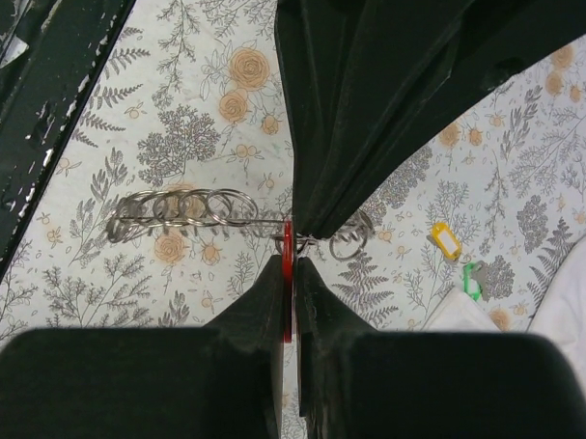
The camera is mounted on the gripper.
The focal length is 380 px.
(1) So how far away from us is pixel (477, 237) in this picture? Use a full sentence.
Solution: Pixel (477, 237) has a depth from the camera of 45.9cm.
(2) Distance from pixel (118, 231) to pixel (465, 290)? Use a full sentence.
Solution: The direct distance between pixel (465, 290) and pixel (118, 231) works out to 39.3cm.
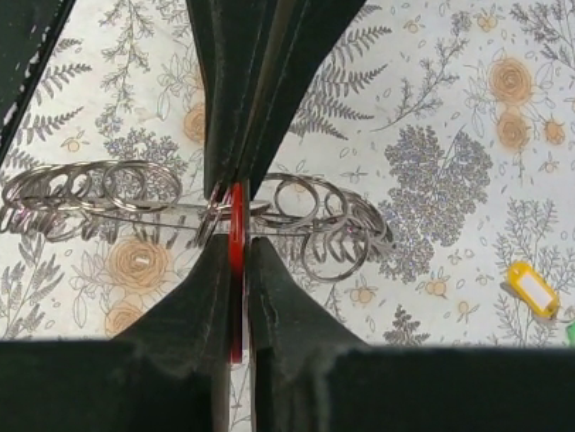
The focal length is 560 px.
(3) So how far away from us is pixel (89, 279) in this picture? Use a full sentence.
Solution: Pixel (89, 279) has a depth from the camera of 36.2cm.
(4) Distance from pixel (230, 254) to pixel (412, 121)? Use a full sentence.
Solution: The direct distance between pixel (412, 121) and pixel (230, 254) works out to 33.4cm.
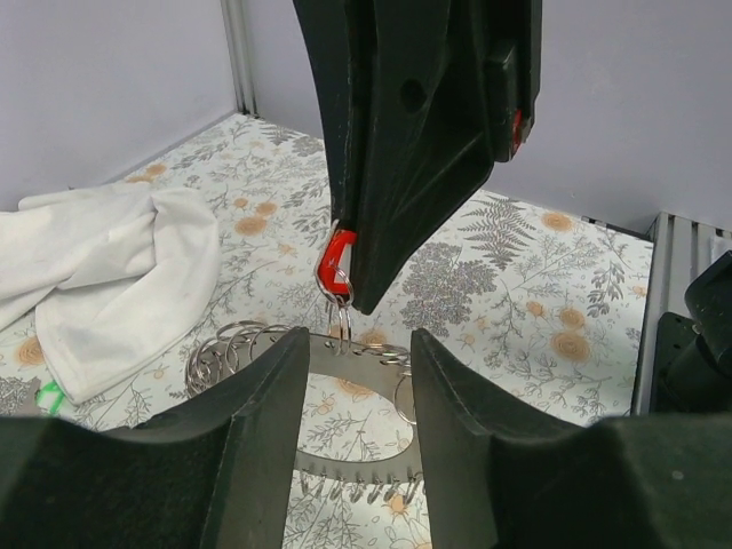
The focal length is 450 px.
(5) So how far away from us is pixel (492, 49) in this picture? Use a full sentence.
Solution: Pixel (492, 49) has a depth from the camera of 13.9cm.
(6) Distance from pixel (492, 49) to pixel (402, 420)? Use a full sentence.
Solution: The direct distance between pixel (402, 420) and pixel (492, 49) works out to 31.9cm.
